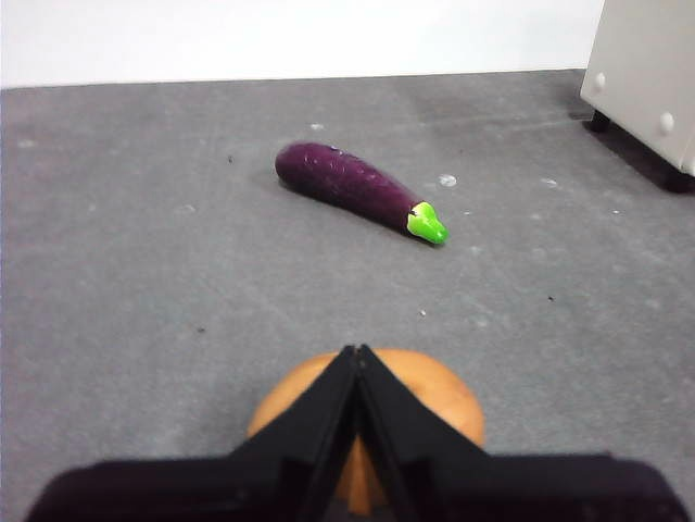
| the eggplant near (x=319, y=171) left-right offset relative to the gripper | 3.0 centimetres to the left |
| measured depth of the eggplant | 39.8 centimetres |
